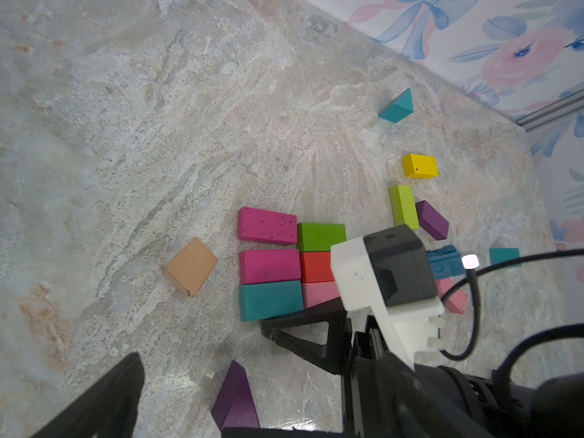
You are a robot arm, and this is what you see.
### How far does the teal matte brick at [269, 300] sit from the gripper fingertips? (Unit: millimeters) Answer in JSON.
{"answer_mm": 132}

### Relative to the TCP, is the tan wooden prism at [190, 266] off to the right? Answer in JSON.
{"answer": false}

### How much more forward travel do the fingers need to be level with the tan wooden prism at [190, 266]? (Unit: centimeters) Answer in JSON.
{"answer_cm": 9.4}

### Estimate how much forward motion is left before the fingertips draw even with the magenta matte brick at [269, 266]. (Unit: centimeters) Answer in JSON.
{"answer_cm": 12.8}

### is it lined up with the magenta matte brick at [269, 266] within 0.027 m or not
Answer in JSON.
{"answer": false}

